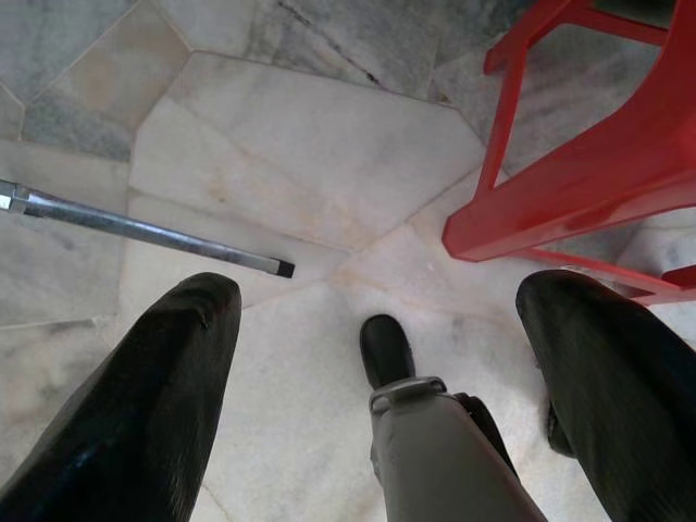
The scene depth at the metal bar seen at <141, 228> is 453 mm.
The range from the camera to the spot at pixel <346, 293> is 651 mm.
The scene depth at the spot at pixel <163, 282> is 645 mm.
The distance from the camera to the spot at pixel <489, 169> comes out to 551 mm.
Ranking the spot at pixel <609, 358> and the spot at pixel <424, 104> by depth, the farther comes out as the spot at pixel <424, 104>.
